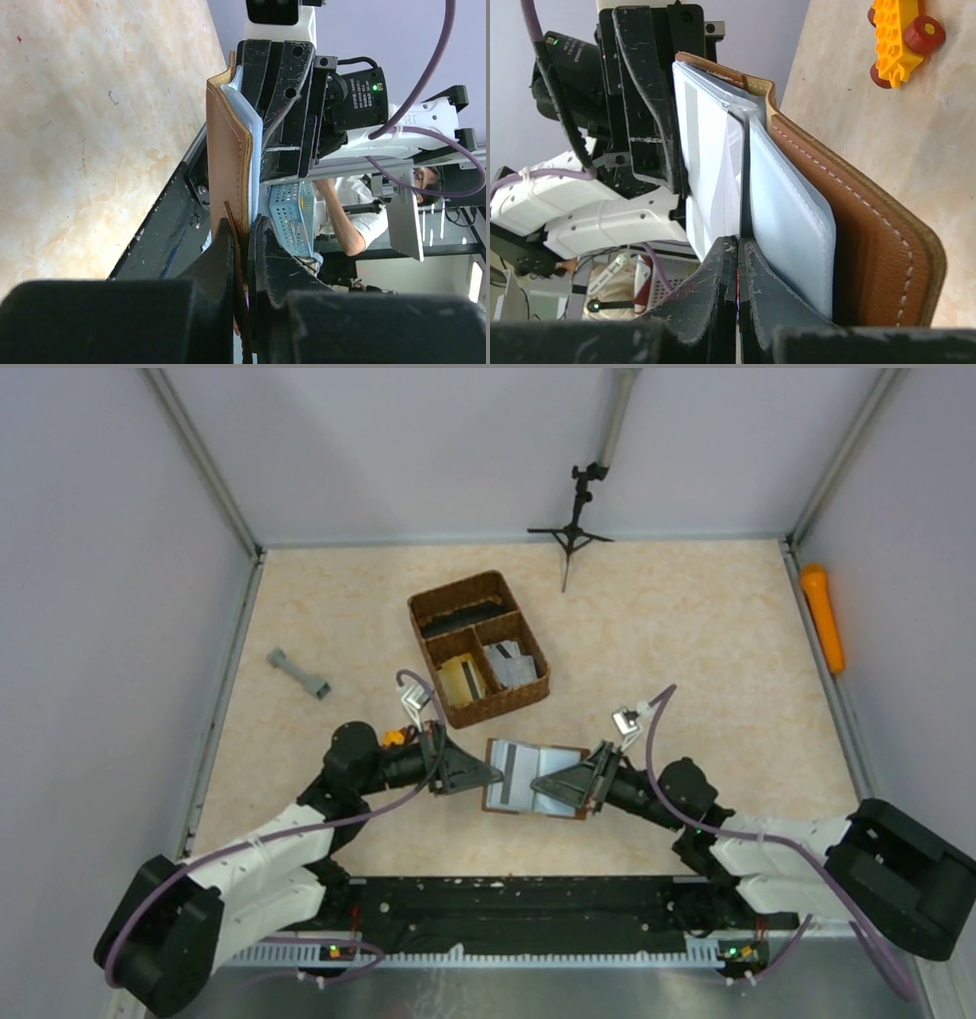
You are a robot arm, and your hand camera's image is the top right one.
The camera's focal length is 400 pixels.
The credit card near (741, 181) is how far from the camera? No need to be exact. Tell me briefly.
128 millimetres.
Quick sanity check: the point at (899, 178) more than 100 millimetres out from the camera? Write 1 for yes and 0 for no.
1
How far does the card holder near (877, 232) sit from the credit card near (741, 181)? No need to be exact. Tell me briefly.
Roughly 56 millimetres.
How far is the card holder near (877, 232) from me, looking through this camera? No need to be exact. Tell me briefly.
About 79 millimetres.
